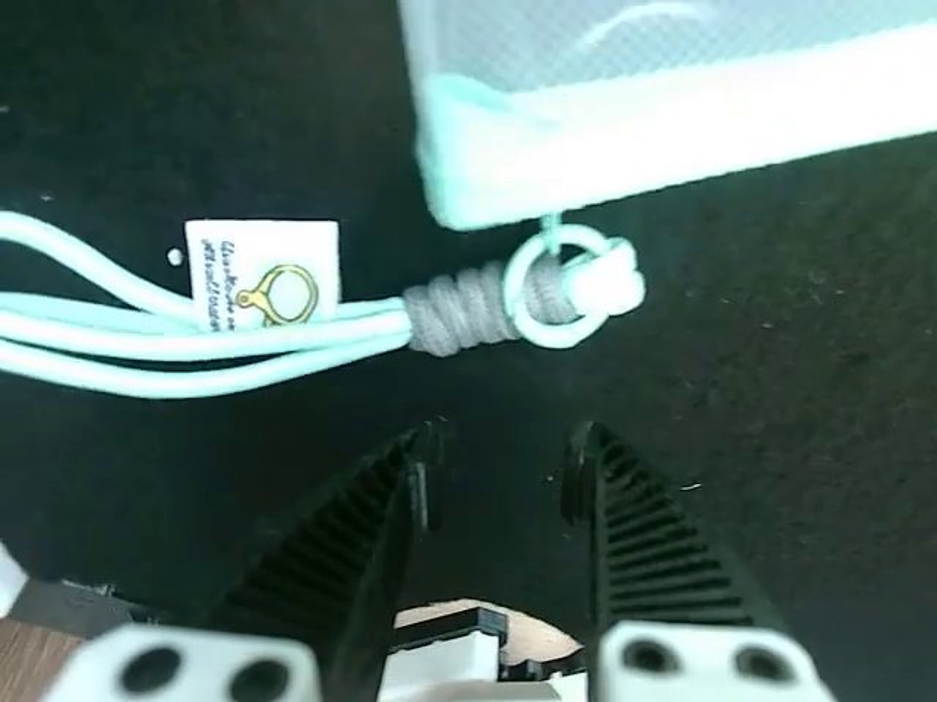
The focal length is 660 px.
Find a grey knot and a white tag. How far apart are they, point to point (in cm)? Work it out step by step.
Grey knot: at (457, 313), depth ≈ 13.7 cm
White tag: at (261, 271), depth ≈ 13.9 cm
Difference across the image ≈ 4.2 cm
Depth difference = 13.9 − 13.7 = 0.2 cm
Straight-line distance = √(difference across the image² + depth difference²) = √(4.2² + 0.2²) = 4.2 cm
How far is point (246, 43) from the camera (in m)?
0.112
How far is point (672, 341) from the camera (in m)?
0.153
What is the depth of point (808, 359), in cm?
15.7
